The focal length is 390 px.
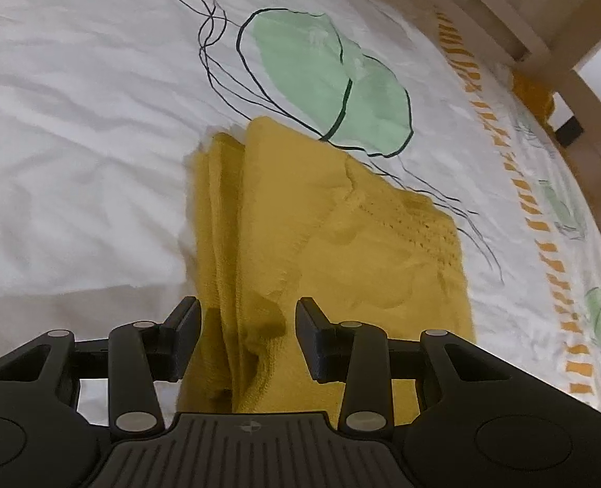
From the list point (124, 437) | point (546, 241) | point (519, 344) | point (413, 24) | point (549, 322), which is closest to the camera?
point (124, 437)

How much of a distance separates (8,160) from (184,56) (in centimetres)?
18.8

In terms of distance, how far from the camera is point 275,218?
0.632 ft

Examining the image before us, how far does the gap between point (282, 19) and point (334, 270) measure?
0.359 m

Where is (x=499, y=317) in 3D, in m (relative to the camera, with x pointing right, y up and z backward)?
(0.200, -0.075, -0.348)

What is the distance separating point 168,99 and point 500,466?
280 millimetres

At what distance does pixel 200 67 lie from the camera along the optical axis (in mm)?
298

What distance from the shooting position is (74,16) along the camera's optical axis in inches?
9.39

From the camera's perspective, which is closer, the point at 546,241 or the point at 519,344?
the point at 519,344

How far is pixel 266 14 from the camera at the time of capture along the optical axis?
0.408m

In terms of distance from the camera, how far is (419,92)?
524mm

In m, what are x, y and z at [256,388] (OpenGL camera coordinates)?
(-0.016, -0.058, -0.147)

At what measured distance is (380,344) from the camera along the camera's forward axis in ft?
0.309

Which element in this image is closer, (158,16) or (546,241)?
(158,16)

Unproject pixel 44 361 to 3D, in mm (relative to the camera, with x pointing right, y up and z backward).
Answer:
(-60, -30, -76)

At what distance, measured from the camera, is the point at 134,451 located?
0.051m

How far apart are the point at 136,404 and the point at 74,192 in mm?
153

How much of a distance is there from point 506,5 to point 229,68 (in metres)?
1.145

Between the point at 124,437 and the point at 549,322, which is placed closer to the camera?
the point at 124,437

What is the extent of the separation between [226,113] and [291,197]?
0.122 metres

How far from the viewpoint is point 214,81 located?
0.983ft

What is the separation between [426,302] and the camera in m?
0.245

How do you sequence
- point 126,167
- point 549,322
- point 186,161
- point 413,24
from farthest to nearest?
1. point 413,24
2. point 549,322
3. point 186,161
4. point 126,167
